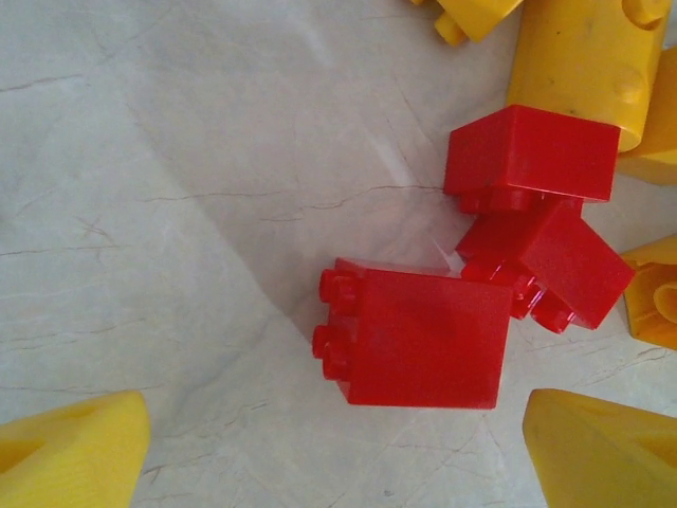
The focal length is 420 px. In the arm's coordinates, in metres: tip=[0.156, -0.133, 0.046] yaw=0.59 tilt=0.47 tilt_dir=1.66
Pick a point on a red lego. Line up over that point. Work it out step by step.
Red lego: at (413, 338)
Where the gripper would land: (309, 369)
Gap right in the image: about 0.019 m
Gap up in the image: about 0.015 m
Image right, in the arm's axes = (cos(yaw), sin(yaw)) = (cos(0.59), sin(0.59)) = (0.831, 0.556)
Image up, in the arm's axes = (-sin(yaw), cos(yaw)) = (-0.556, 0.831)
Move = gap right * image right + gap up * image up = 0.019 * (0.831, 0.556) + 0.015 * (-0.556, 0.831) = (0.007, 0.023) m
New position = tip + move = (0.156, -0.133) + (0.007, 0.023) = (0.163, -0.110) m
Length of the move = sqrt(0.007^2 + 0.023^2) = 0.024 m
Lined up already (within 0.02 m)? 0.024 >= 0.02, so no
